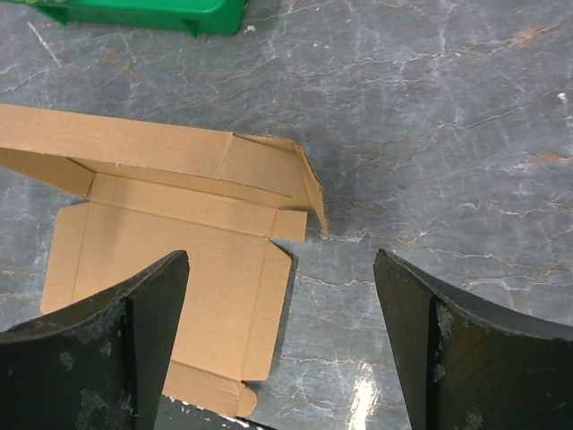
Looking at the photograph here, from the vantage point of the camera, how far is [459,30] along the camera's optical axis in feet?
0.943

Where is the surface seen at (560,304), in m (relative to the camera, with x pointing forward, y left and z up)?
(0.266, -0.211, -0.068)

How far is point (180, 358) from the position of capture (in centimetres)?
32.6

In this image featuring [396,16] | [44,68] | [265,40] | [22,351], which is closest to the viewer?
[22,351]

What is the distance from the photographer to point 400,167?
0.294 metres

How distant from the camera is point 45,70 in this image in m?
0.371

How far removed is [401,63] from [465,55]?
50 millimetres

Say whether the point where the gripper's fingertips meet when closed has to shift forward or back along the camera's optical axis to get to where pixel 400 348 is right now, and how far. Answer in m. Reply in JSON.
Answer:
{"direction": "back", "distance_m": 0.029}

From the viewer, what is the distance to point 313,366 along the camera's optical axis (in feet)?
0.993

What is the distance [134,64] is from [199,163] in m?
0.234

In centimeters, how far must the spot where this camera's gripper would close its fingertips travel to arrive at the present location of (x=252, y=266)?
17.0

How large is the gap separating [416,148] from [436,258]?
9.2 cm

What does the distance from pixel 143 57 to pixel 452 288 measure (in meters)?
0.358

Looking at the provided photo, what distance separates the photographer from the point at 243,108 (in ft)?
1.062

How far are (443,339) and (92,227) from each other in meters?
0.352

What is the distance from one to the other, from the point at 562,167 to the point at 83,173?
41.5 centimetres

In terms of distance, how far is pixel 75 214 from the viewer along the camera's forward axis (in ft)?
1.165

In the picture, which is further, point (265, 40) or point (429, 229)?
point (265, 40)

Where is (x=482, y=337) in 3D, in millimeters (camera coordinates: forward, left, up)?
(71, -40, -25)

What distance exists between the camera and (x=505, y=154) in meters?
0.277

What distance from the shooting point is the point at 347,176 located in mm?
302

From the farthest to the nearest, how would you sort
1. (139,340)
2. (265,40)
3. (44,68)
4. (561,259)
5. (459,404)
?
(44,68) > (265,40) > (561,259) > (139,340) > (459,404)

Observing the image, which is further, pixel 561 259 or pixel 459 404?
pixel 561 259

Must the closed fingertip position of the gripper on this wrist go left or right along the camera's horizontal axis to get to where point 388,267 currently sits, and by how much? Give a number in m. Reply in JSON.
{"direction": "right", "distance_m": 0.041}

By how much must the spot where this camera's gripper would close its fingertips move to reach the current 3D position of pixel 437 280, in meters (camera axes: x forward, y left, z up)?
(-0.042, -0.049, -0.002)

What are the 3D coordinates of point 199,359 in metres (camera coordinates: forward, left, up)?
(0.322, 0.079, -0.133)

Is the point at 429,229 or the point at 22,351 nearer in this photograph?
the point at 22,351
